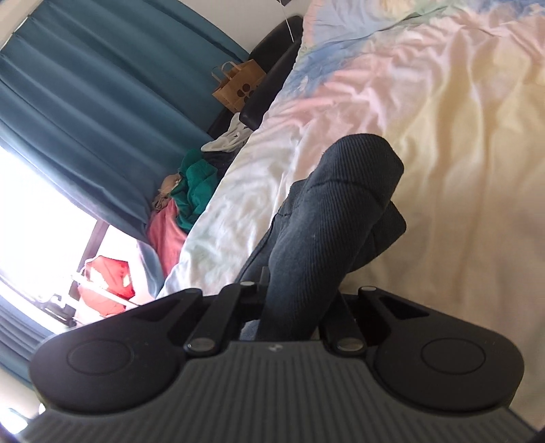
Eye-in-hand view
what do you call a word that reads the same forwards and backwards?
It's called a palindrome.
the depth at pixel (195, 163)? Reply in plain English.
The camera is separated from pixel (195, 163) by 1.05 m.
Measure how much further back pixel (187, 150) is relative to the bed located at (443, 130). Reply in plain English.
How much farther pixel (187, 150) is than the bed located at (443, 130) from the camera: 1.25 m.
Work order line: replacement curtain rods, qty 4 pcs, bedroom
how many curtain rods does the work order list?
4 pcs
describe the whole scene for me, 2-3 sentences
The view is tilted, showing a room with a bed covered in a pale multicolored sheet and a dark piece of cloth bunched up in front of the black gripper. Beyond the bed are blue-grey curtains, a very bright window, and a few items including a brown paper bag and green and red-pink fabrics.
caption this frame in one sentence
A black gripper is at a dark, bunched-up piece of fabric over a bed with pastel bedding, with curtains and a bright window behind.
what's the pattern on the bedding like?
It has soft, blurry patches of pastel color such as pink, blue and pale yellow that blend into each other.
